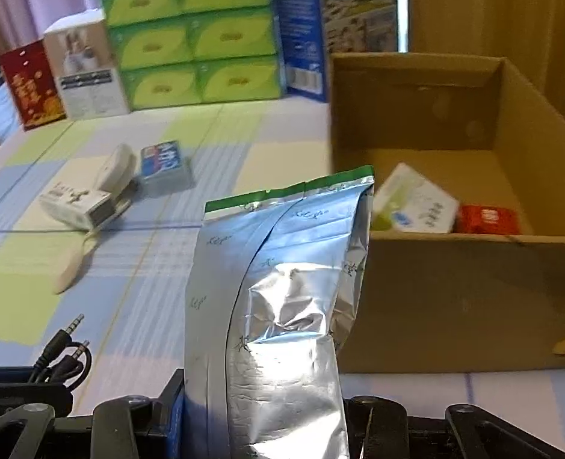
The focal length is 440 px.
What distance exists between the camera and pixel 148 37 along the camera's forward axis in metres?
0.651

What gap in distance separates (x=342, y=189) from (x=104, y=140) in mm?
621

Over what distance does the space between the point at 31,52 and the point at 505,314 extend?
79.5 cm

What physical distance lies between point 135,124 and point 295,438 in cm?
69.4

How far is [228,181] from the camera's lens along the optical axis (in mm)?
537

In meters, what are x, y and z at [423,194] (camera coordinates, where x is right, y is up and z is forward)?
(0.131, 0.034, 0.405)

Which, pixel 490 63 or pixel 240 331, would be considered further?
pixel 490 63

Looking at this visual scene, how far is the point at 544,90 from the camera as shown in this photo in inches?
30.79

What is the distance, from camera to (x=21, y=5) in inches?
54.39

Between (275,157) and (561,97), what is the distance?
2.165 feet

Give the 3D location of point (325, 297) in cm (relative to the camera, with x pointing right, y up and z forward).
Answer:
(1.1, -1.7, 11.1)

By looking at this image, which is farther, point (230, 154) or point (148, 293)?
point (230, 154)

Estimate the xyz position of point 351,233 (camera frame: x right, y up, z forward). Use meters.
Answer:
(0.019, -0.001, 0.126)

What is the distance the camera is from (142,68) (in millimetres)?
689

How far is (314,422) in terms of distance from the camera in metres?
0.089

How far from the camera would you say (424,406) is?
0.287 metres

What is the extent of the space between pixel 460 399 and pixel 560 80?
2.560ft

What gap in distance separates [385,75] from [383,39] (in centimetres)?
28.7

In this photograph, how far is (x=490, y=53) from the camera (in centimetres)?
75.1

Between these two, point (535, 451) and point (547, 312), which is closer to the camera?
point (535, 451)

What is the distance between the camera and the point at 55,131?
0.729 m

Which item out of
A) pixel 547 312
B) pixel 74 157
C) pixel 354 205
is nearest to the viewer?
pixel 354 205

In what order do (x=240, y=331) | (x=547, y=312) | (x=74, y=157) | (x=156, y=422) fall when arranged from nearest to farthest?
(x=156, y=422) < (x=240, y=331) < (x=547, y=312) < (x=74, y=157)
